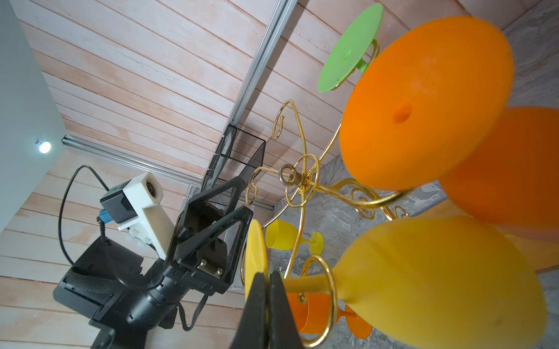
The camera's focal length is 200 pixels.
Estimate how far from the lens the spot at <277, 328> is.
About 5.9 centimeters
is the spot at <35, 82> further away than 40 centimeters from cam
Yes
How far is the spot at <279, 254> beyond the spot at <300, 326> as seen from the camera?
About 76.5 centimeters
Q: distance between the spot at <279, 254> and the spot at <101, 336>?
About 66.4 centimeters
I need to know: is the spot at <294, 137> over 40 centimeters from the camera?
Yes
